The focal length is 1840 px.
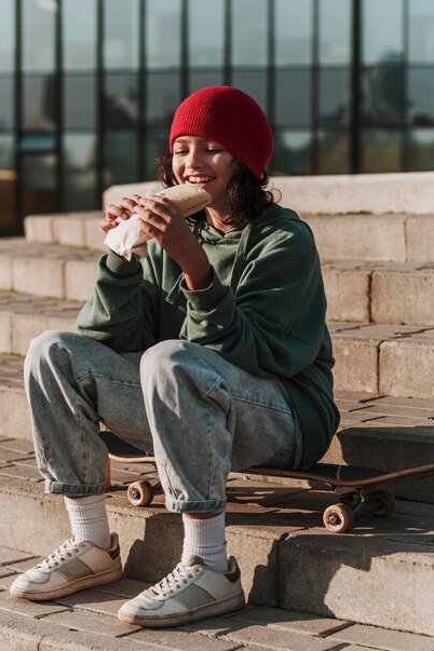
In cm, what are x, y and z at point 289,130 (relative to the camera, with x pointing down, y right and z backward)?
(-357, 133, -3352)

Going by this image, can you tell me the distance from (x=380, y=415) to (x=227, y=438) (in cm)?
165

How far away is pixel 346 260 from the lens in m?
10.0

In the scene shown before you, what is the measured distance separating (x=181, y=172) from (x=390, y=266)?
3.62 m

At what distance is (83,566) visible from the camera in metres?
5.69

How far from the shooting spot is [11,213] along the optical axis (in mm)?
37813

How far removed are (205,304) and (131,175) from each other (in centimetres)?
3078

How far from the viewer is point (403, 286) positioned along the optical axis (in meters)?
8.59

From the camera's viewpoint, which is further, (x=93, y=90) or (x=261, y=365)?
(x=93, y=90)

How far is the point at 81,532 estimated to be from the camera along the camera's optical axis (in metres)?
5.76

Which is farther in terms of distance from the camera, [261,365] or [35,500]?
[35,500]

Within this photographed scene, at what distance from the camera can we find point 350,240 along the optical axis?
33.4 ft

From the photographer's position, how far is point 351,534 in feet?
18.0

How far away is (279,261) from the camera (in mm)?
5620

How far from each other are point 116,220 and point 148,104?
1178 inches

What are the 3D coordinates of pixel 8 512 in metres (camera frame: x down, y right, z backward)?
(0.67, -0.75, -6.63)

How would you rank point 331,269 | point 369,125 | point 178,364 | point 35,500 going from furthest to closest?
point 369,125 → point 331,269 → point 35,500 → point 178,364

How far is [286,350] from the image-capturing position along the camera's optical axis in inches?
217

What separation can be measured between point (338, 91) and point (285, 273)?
27.9 meters

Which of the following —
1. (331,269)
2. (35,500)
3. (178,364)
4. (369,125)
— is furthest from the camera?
(369,125)

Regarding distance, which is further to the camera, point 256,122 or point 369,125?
point 369,125

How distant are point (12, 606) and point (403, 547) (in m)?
1.23

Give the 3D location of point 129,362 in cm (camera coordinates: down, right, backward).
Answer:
(11, -27, -567)
